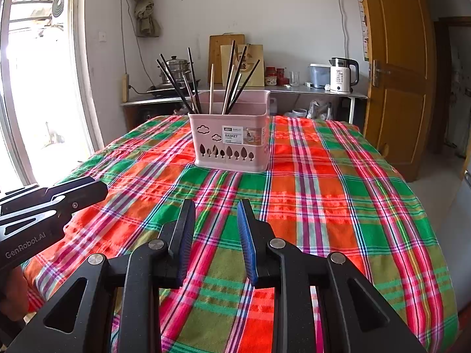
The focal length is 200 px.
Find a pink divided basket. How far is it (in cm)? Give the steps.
Position in the image: (233, 141)
Edge pixels: (191, 131), (268, 131)
Size in pixels = 268 - 191 = 77 px
Physical size: about 14.7 cm
Distance = focal length * physical size / size in pixels = 200 * 14.7 / 77 = 38.2 cm
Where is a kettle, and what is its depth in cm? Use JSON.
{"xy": [340, 70], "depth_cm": 101.7}
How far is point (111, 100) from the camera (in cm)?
141.2
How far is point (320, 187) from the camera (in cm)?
30.3
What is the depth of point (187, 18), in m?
1.529
